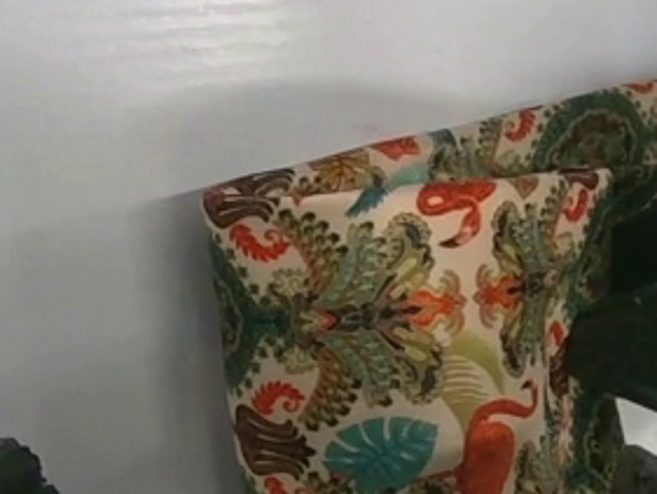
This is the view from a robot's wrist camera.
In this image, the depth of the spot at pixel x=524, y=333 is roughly 6.5 inches.
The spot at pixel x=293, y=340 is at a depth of 6.1 inches.
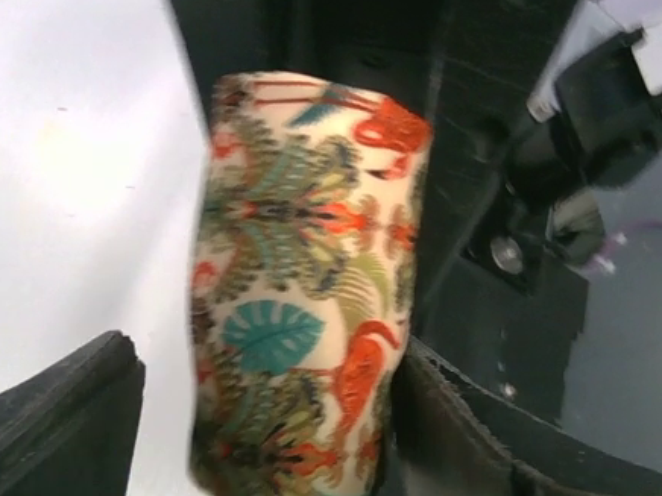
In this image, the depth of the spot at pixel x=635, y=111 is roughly 16.9 inches.
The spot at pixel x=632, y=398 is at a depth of 21.2 inches.
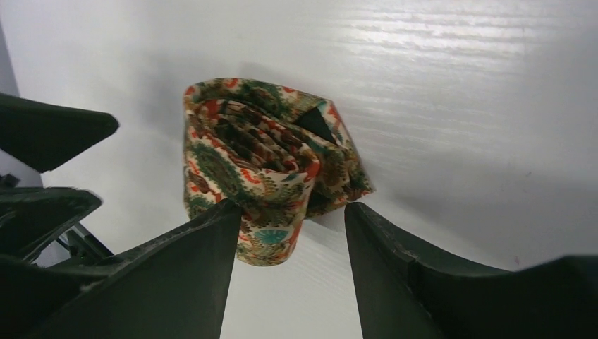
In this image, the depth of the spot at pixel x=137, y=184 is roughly 13.9 inches.
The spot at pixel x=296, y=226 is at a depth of 6.3 inches.
